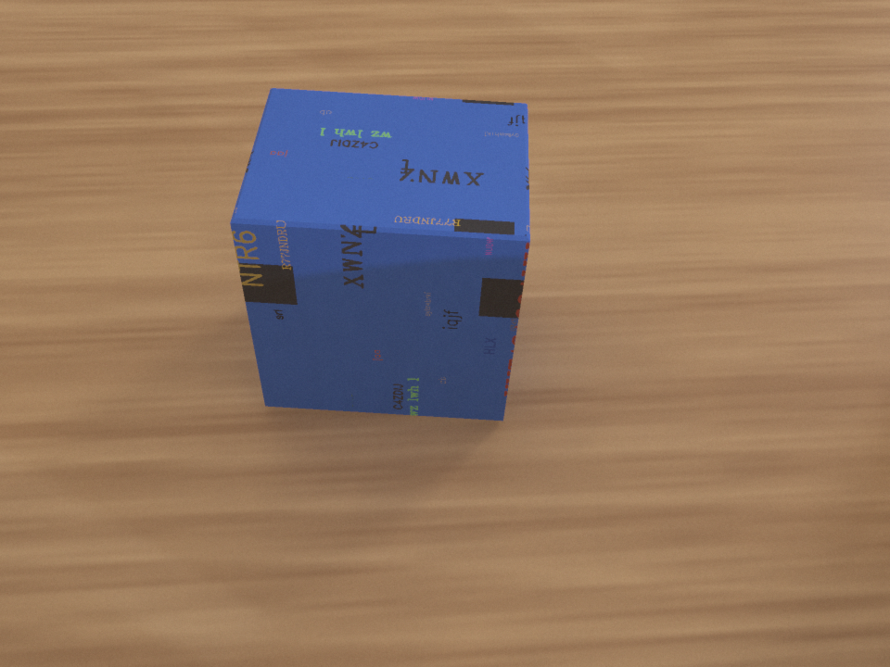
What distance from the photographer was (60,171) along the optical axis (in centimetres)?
29.9

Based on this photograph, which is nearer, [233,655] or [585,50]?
[233,655]

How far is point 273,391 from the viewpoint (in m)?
0.234

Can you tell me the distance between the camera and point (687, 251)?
0.936 ft

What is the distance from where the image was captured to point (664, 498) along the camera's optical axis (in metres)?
0.226

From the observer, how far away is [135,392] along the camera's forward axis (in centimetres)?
24.2

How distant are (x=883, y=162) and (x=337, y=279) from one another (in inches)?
8.60

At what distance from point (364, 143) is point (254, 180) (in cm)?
2.7

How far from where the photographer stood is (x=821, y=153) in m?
0.321

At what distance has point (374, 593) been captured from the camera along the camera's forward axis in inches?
8.16

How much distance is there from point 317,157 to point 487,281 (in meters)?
0.048

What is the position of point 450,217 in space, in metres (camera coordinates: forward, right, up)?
(0.192, 0.001, 0.025)

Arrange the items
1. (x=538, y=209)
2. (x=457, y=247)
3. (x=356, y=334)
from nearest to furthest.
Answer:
(x=457, y=247) → (x=356, y=334) → (x=538, y=209)

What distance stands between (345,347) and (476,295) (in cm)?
3.7

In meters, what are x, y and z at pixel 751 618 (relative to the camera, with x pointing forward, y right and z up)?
(0.207, 0.070, -0.065)

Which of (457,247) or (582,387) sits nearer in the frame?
(457,247)

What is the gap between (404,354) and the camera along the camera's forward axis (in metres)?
0.220
